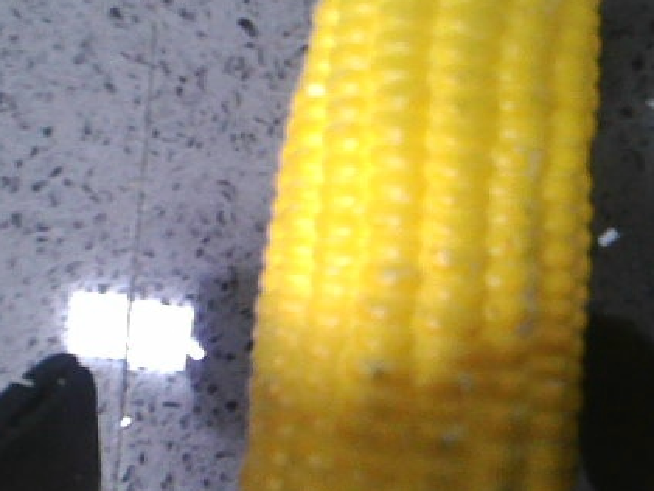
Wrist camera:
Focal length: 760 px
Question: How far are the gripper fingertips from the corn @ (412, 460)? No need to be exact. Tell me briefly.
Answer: It measures 24 mm.

